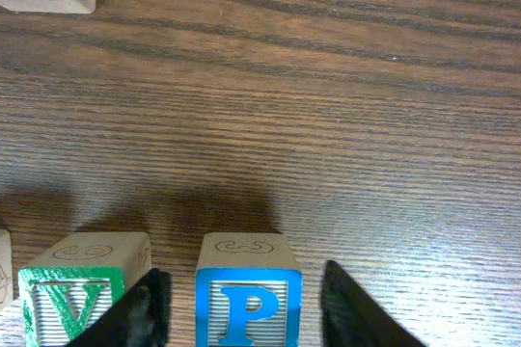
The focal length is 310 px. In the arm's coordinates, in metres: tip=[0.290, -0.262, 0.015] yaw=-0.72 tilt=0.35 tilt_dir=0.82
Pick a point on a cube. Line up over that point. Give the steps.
Cube: pixel (248, 270)
Spot straight below the gripper: (231, 284)
Gap right in the image ≈ 0.005 m
Gap up in the image ≈ 0.008 m
Image right, in the arm's axes = (cos(yaw), sin(yaw)) = (cos(-0.72), sin(-0.72)) = (0.752, -0.659)
Image up, in the arm's axes = (-sin(yaw), cos(yaw)) = (0.659, 0.752)
Move = gap right × image right + gap up × image up = 0.005 × (0.752, -0.659) + 0.008 × (0.659, 0.752) = (0.009, 0.003) m
Target = tip + move = (0.290, -0.262) + (0.009, 0.003) = (0.299, -0.259) m
Length of the move = √(0.009² + 0.003²) = 0.009 m
Already lined up (within 0.02 m)? 0.009 < 0.02, so yes
